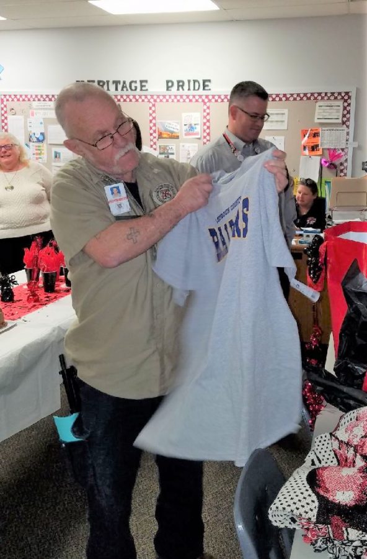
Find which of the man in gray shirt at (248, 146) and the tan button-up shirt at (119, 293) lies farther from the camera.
man in gray shirt
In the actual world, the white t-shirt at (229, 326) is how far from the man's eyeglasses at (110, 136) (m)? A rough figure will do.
0.6
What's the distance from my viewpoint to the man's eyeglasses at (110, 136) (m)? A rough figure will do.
2.2
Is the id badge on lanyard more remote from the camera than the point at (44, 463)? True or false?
false
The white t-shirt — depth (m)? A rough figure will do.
1.9
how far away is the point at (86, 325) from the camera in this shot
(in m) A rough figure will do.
2.3
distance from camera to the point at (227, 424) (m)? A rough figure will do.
2.0
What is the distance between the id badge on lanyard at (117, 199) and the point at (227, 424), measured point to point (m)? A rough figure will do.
0.7
